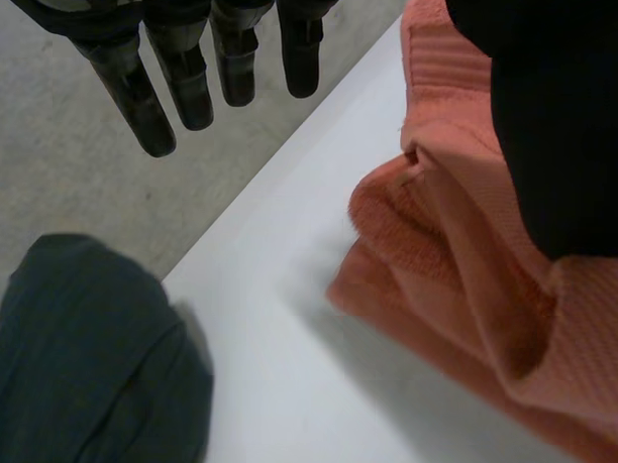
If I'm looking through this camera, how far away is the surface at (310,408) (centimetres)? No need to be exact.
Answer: 18 cm
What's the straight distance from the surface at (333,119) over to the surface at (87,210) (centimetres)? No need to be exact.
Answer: 38 cm
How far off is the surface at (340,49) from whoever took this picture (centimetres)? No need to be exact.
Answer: 66 cm
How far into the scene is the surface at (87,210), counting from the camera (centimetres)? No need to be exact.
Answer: 58 cm
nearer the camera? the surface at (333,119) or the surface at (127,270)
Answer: the surface at (127,270)
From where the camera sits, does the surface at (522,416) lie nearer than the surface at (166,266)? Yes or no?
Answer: yes
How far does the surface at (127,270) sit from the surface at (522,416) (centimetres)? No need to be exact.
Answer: 28 cm
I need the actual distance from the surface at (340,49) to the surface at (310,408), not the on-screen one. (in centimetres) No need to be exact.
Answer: 61 cm
